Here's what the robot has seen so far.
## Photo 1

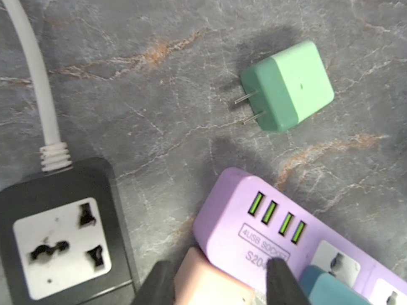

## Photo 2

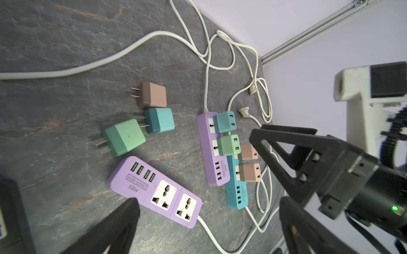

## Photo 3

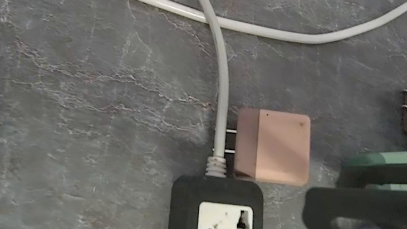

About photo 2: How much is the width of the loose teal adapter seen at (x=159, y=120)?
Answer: 5.1 cm
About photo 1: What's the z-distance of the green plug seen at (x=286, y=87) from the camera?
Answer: 16.7 cm or so.
